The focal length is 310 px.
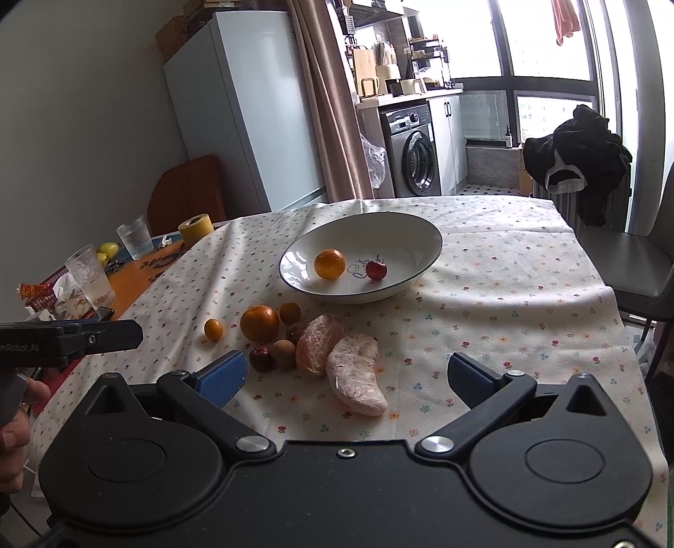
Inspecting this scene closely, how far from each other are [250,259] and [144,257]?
407mm

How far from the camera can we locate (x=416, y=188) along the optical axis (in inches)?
77.13

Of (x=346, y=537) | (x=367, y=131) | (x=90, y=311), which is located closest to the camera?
(x=346, y=537)

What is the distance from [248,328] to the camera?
12.54 inches

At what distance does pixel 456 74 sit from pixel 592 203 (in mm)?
2117

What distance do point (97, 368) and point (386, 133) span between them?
170.9 centimetres

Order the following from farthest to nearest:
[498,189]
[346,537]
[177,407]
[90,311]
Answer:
[498,189], [90,311], [177,407], [346,537]

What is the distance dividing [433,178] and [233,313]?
79.98 inches

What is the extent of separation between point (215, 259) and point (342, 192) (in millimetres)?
957

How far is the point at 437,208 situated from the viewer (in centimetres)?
54.3

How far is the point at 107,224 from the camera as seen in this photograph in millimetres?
1100

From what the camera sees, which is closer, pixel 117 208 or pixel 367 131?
pixel 117 208

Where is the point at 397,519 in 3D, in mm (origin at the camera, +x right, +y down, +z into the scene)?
(8, 37, 37)

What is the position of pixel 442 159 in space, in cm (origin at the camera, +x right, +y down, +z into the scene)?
(73.8, -90.2, 219.9)

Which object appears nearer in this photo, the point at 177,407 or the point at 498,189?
the point at 177,407

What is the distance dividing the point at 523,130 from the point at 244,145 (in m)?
2.406

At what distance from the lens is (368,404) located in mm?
227

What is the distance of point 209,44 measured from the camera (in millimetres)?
855

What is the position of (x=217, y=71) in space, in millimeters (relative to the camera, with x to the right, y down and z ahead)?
(-481, -773, 919)

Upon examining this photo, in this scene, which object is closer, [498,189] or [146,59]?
[146,59]

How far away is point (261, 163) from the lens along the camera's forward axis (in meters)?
1.100

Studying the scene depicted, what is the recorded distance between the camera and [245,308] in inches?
15.67

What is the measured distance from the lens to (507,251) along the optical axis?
37.4 cm
